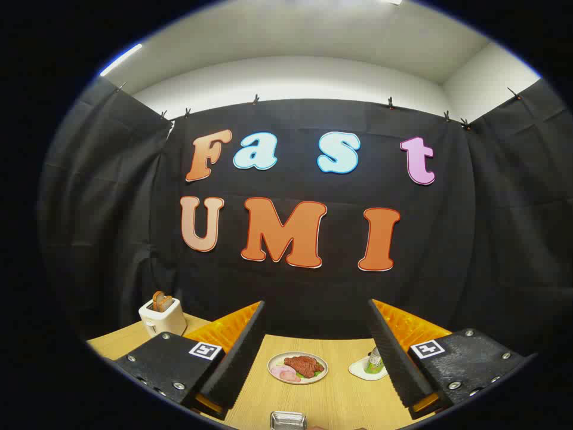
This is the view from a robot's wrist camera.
<question>Depth to the round plate at [273, 362], please. Roughly is fine.</question>
<answer>50cm.</answer>
<question>Depth to the green-labelled bottle at [374, 361], please. Roughly is fine.</question>
<answer>40cm.</answer>
<question>Depth to the spot at pixel [219, 200], please. Roughly is fine.</question>
<answer>90cm.</answer>
<question>Depth to the spot at pixel [418, 309], please. Roughly is fine.</question>
<answer>66cm.</answer>
<question>Depth to the spot at pixel [332, 271], please. Roughly is fine.</question>
<answer>77cm.</answer>
<question>Depth to the spot at pixel [338, 365], please. Roughly is fine.</question>
<answer>47cm.</answer>
